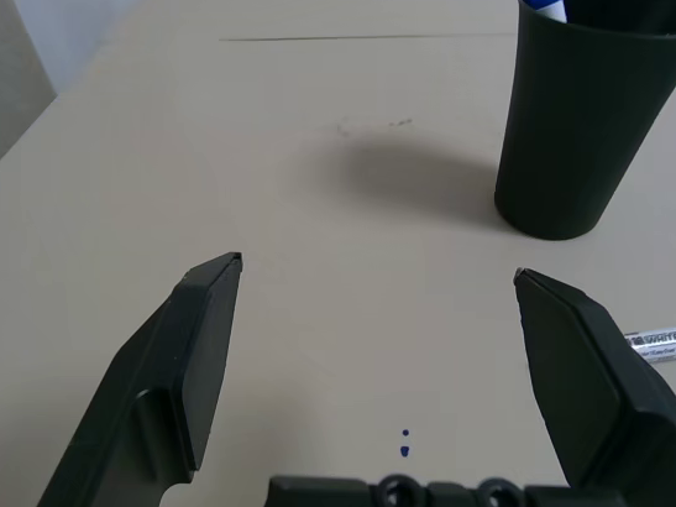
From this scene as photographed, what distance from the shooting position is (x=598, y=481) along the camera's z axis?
0.282 feet

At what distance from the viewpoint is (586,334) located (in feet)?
0.30

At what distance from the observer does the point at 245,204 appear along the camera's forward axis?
13.32 inches

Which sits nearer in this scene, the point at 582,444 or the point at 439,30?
the point at 582,444

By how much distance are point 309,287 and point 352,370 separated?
60mm

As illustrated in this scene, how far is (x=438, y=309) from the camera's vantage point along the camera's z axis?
26.3 centimetres

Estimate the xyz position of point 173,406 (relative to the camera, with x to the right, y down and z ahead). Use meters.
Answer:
(-0.027, 0.025, 0.080)

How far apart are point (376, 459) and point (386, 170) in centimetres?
20.9

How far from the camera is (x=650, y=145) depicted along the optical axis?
0.35 m

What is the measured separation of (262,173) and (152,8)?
448 millimetres

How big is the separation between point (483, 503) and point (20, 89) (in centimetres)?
115.1

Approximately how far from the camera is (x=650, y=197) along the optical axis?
0.31 m

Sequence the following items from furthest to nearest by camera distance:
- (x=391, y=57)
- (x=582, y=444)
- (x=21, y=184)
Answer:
(x=391, y=57), (x=21, y=184), (x=582, y=444)

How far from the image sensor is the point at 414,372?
0.779 ft

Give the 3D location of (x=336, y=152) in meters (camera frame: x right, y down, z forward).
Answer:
(-0.001, -0.077, 0.374)

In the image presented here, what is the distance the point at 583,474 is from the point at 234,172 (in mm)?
321

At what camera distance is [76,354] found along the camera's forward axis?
0.26 meters

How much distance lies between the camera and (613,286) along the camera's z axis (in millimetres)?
265

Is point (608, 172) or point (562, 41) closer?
point (562, 41)

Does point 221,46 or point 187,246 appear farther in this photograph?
point 221,46

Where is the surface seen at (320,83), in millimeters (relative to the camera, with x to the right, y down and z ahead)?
(-17, -160, 457)

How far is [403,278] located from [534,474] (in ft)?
0.39

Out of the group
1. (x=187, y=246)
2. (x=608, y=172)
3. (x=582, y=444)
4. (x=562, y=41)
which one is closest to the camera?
(x=582, y=444)
